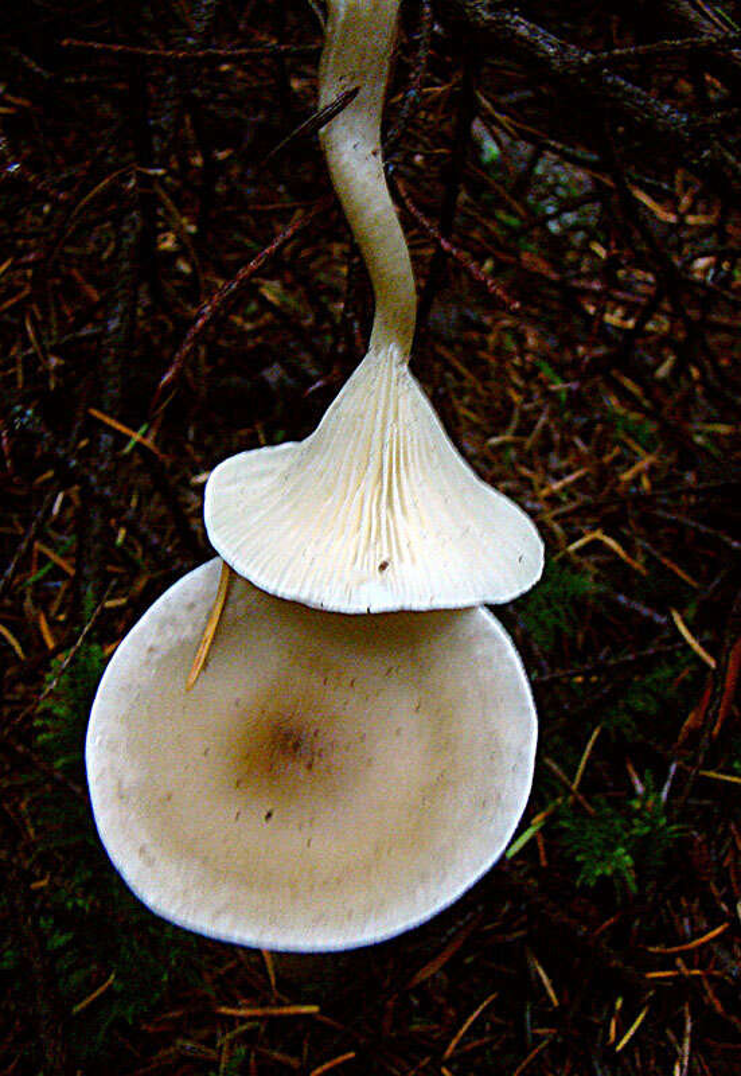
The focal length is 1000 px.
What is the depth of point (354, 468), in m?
0.129
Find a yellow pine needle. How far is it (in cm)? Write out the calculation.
Position in the image: (210, 627)
Edge pixels: (188, 690), (229, 566)
Size in pixels = √((229 - 188)² + (690 - 566)²) = 131 px
Real size ≈ 1.9 cm
Distance = focal length · real size / size in pixels = 1000 · 1.9 / 131 = 14.5 cm
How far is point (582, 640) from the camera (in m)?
0.200
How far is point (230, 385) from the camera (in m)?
0.208
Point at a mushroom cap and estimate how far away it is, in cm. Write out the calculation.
Position in the image: (308, 765)
Edge pixels: (90, 774), (530, 757)
Size in pixels = √((530 - 90)² + (774 - 757)²) = 440 px
Real size ≈ 6.3 cm
Distance = focal length · real size / size in pixels = 1000 · 6.3 / 440 = 14.3 cm
